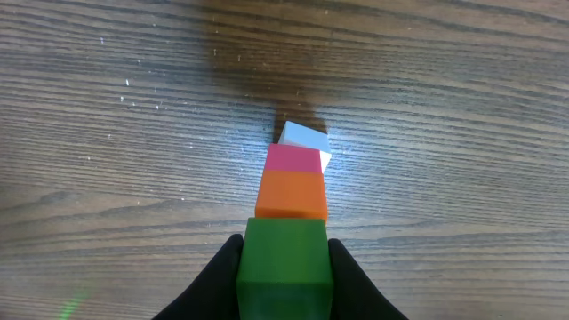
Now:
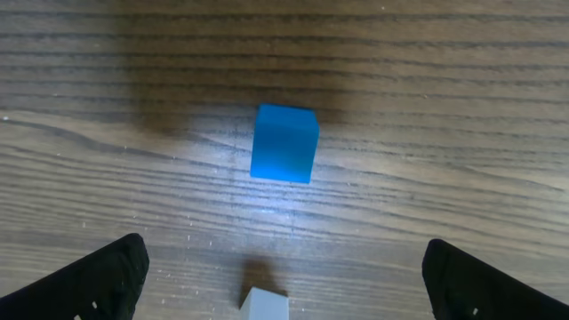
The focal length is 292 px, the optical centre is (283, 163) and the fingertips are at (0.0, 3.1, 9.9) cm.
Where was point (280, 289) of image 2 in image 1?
[317, 123]
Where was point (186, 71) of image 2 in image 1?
out of view
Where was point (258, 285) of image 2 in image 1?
[293, 118]
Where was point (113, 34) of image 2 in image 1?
out of view
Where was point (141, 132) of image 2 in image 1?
out of view
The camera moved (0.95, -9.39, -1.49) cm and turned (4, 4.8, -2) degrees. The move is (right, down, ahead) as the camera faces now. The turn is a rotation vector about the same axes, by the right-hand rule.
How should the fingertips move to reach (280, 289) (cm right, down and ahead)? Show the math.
Same point in image 1: (317, 123)
Lens distortion: small
With the camera's turn undone = (317, 123) rotated by (-4, -4.8, 2) degrees = (293, 145)
Disparity in y = 145 - 289 = -144 px
Pixels from centre = 145 - 163 = -18 px
Depth = (focal length × move down - pixels from centre × move ahead) / disparity = (292 × (-9.39) - (-18) × (-1.49)) / (-144) = (-2741.88 - 26.82) / (-144) = -2768.7 / (-144) = 19.2 cm
Right of the camera = (x - centre x) × depth / focal length = (280 - 283) × 19.2 / 292 = -0.2 cm
Down from the camera = (y - centre y) × depth / focal length = (289 - 163) × 19.2 / 292 = 8.3 cm
From the fingertips = (right, down, depth) - fingertips = (-0.2, 8.3, 19.2) - (0.0, 3.1, 9.9) = (-0.2, 5.2, 9.3) cm
If I closed now, would that point be between the fingertips? no
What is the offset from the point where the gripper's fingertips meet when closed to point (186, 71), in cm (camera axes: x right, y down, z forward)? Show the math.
Same point in image 1: out of view, so can't triangulate
Depth ≈ 13.3 cm
Right of the camera = (x - centre x) × depth / focal length = (186 - 283) × 13.3 / 292 = -4.4 cm
Down from the camera = (y - centre y) × depth / focal length = (71 - 163) × 13.3 / 292 = -4.2 cm
From the fingertips = (right, down, depth) - fingertips = (-4.4, -4.2, 13.3) - (0.0, 3.1, 9.9) = (-4.4, -7.3, 3.4) cm
If I closed now, would that point be between the fingertips? no
